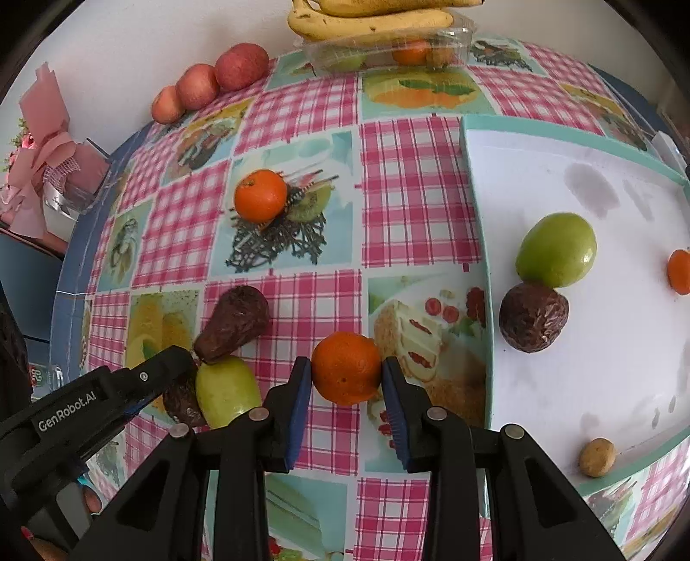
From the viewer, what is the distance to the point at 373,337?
0.14m

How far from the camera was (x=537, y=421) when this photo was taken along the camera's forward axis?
0.11 m

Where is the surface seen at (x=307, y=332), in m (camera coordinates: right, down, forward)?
(-0.022, 0.021, 0.156)

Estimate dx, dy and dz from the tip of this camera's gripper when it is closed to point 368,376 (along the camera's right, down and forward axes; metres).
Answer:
(0.010, -0.001, -0.015)

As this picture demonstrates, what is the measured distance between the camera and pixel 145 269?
0.22 meters

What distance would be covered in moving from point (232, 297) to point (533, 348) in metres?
0.16

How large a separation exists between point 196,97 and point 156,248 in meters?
0.24

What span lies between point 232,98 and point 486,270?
37.5 centimetres

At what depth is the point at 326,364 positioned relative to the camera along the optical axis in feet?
0.38

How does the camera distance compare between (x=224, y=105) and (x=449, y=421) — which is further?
(x=224, y=105)

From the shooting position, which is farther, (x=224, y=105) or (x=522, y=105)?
(x=224, y=105)

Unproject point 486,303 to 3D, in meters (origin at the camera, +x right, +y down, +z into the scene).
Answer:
(0.066, 0.003, 0.111)

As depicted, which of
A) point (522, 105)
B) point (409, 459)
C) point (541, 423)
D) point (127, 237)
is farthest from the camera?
point (127, 237)

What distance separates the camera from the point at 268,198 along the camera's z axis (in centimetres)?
16.1

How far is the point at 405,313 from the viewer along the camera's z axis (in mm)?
144

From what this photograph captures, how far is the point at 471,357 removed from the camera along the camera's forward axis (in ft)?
0.42

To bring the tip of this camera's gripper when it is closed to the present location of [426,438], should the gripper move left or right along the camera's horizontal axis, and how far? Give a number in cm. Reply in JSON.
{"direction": "right", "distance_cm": 2.4}

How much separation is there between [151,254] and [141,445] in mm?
194

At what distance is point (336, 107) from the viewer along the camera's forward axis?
0.19 meters

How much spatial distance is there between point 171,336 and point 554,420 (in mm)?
278

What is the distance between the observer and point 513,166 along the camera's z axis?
140mm

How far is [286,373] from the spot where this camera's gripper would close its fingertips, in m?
0.04

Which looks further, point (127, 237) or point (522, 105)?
point (127, 237)

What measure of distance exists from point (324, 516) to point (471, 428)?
0.389ft

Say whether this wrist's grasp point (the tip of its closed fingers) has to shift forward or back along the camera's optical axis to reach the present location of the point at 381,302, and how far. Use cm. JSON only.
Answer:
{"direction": "forward", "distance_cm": 1.9}

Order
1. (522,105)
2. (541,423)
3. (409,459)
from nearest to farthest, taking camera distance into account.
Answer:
(409,459)
(541,423)
(522,105)

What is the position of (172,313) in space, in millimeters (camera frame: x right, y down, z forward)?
(-145, 14, 190)
